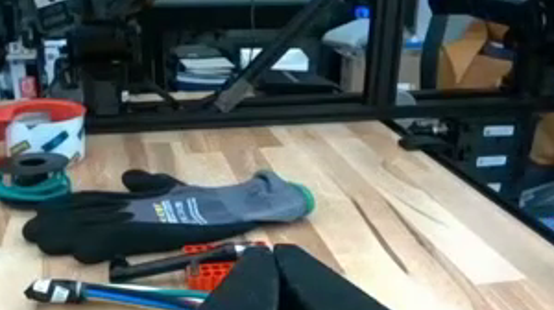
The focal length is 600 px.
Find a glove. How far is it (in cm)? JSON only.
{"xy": [98, 227], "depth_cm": 47.6}
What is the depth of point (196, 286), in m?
0.42
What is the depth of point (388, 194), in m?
0.58
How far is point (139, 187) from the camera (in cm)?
56.0
